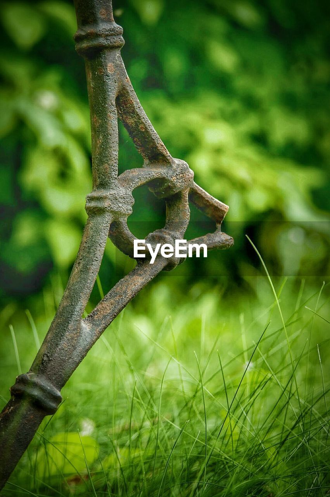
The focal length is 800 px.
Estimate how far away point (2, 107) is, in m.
0.999
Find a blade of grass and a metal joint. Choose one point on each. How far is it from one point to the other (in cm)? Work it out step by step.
Blade of grass: at (15, 349), depth ≈ 76.2 cm
Metal joint: at (37, 391), depth ≈ 58.8 cm
Difference across the image ≈ 5.0 cm
Depth difference = 76.2 - 58.8 = 17.4 cm
Total distance = √(difference across the image² + depth difference²) = √(5.0² + 17.4²) = 18.1 cm
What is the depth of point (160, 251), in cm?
65.8
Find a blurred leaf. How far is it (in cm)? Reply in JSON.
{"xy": [65, 455], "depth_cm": 73.0}
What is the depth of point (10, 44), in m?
1.012
